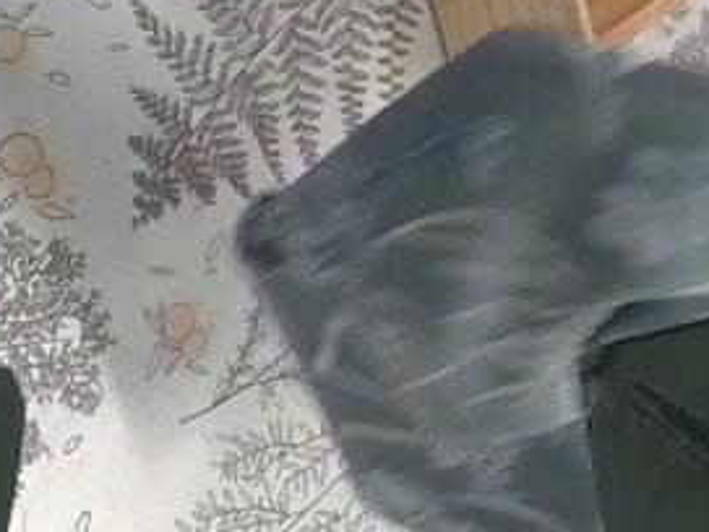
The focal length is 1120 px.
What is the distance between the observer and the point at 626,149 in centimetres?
17.0

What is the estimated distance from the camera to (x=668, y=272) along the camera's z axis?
0.594 ft

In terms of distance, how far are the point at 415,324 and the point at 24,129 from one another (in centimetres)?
10.6

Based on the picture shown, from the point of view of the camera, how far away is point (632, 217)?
17.4 cm

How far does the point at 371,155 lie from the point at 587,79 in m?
0.04

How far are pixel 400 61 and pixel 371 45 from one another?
0.01 metres

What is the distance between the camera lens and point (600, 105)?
169 mm

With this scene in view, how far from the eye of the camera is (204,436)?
28.8 centimetres

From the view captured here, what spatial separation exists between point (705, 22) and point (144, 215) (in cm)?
31.5

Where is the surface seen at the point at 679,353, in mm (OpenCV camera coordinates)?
(57, 15, 199)

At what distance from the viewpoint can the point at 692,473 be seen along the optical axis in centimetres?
11.1

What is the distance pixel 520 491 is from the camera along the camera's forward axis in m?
0.22

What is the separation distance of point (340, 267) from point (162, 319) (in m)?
0.09

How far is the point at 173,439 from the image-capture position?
11.05 inches

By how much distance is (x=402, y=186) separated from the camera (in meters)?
0.19

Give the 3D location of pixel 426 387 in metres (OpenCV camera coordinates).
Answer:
(0.013, 0.022, 0.204)

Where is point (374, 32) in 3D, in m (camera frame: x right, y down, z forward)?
(0.006, -0.069, 0.331)

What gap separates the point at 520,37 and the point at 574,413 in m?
0.07
